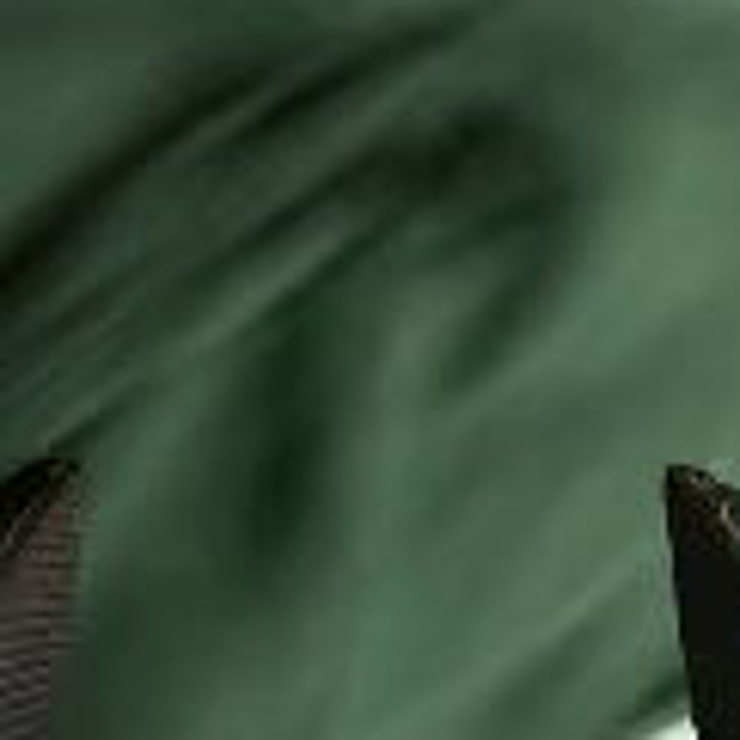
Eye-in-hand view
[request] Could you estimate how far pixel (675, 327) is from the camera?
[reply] 298 millimetres
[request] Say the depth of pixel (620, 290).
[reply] 283 millimetres
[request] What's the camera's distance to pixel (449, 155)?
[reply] 243 millimetres
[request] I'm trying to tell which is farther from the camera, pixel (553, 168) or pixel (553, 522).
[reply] pixel (553, 522)
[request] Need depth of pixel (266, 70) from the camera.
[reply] 215 millimetres
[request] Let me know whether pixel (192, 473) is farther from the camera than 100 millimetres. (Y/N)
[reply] Y
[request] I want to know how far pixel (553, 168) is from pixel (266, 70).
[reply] 65 millimetres
